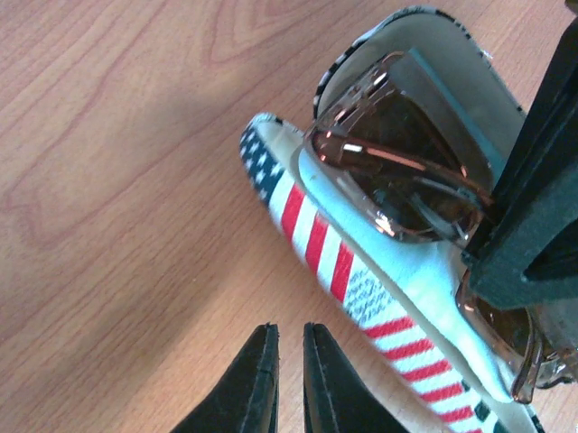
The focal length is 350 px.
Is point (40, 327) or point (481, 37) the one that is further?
point (481, 37)

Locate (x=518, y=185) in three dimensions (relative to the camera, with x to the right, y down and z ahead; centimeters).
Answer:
(6.8, -1.0, 10.3)

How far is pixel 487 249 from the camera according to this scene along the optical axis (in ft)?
0.343

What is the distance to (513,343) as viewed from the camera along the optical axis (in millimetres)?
113

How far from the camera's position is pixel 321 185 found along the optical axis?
10.8 centimetres

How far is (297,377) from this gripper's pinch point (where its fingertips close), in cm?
4.5

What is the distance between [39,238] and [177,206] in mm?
46

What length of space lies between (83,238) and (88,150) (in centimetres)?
3.2

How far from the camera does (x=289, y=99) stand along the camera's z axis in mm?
147

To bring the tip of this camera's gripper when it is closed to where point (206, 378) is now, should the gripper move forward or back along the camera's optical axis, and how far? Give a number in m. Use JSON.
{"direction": "forward", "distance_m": 0.029}

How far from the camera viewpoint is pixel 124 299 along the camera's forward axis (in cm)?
12.1

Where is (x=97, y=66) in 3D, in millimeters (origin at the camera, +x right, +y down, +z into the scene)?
(-70, -56, 129)

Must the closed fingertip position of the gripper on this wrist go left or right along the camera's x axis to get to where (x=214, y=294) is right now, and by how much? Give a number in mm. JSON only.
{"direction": "left", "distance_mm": 27}

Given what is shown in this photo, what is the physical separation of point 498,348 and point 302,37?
0.461 ft

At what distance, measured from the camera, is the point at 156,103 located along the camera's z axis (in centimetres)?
13.3

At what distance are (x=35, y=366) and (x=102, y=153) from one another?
74 mm

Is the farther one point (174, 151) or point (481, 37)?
point (481, 37)

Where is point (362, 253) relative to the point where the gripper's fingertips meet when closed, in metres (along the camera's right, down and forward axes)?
(0.022, -0.024, 0.012)

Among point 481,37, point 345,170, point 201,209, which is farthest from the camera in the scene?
point 481,37

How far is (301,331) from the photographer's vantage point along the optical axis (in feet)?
0.443

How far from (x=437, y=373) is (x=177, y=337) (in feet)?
0.284

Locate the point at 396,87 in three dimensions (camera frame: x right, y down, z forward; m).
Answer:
(0.035, -0.041, 0.110)

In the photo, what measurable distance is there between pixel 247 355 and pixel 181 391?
65 mm

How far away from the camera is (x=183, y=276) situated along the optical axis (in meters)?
0.127

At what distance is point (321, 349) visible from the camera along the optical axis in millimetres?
75

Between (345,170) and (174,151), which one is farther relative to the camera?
(174,151)

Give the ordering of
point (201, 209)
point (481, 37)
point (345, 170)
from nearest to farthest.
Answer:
point (345, 170)
point (201, 209)
point (481, 37)
